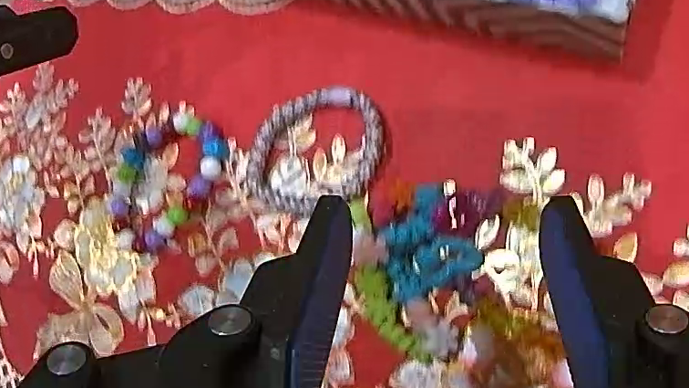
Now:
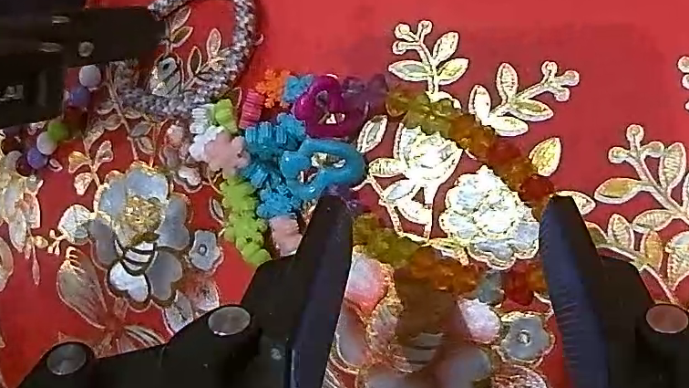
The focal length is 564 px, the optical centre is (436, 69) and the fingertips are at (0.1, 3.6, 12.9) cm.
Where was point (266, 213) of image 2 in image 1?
[400, 296]
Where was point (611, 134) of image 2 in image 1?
[675, 231]
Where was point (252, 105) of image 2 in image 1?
[385, 208]
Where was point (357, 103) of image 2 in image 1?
[476, 208]
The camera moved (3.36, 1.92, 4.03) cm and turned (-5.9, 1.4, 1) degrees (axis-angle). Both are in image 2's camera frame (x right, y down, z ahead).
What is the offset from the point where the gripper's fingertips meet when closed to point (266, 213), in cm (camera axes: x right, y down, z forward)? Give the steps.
In image 1: (400, 296)
Lens distortion: small
Corrected for the turn = (400, 296) rotated by (5.9, -1.4, -1) degrees = (391, 232)
Shift in x = 391 - 266 = 125 px
Pixels from centre = 391 - 436 = -45 px
Depth = (focal length × move right - pixels from centre × move ahead) / shift = (564 × 3.36 - (-45) × 4.03) / 125 = (1895.04 - (-181.35)) / 125 = 2076.39 / 125 = 16.6 cm
Right of the camera ≈ -5.3 cm
Down from the camera ≈ 4.5 cm
From the fingertips = (right, down, depth) - fingertips = (-5.3, 4.5, 16.6) - (0.1, 3.6, 12.9) = (-5.4, 0.9, 3.7) cm
Between the fingers? no
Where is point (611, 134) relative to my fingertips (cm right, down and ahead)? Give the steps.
In image 1: (675, 231)
Lens distortion: too large to triangulate
Estimated depth ≈ 14.8 cm
Right of the camera ≈ 4.8 cm
Down from the camera ≈ 1.8 cm
From the fingertips = (right, down, depth) - fingertips = (4.8, 1.8, 14.8) - (0.1, 3.6, 12.9) = (4.7, -1.8, 1.9) cm
Between the fingers? no
